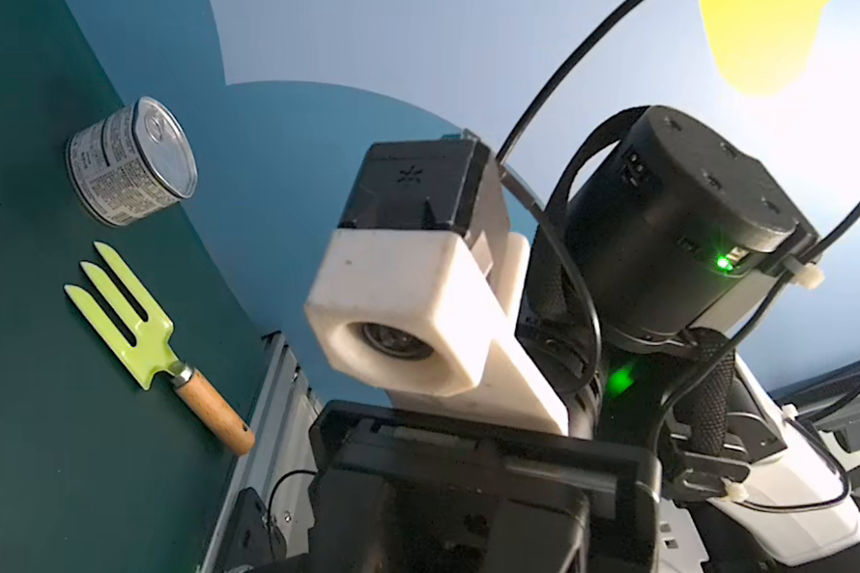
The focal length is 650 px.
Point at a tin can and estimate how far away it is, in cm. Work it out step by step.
Location: (132, 155)
Edges: (78, 190), (186, 137)
Apparent span = √((186 − 78)² + (190 − 137)²) = 120 px
Actual span ≈ 8.5 cm
Depth = focal length × actual span ÷ apparent span = 650 × 8.5 ÷ 120 = 46.0 cm
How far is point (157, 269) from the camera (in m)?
0.518
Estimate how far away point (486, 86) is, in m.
0.589
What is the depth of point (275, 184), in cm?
64.2
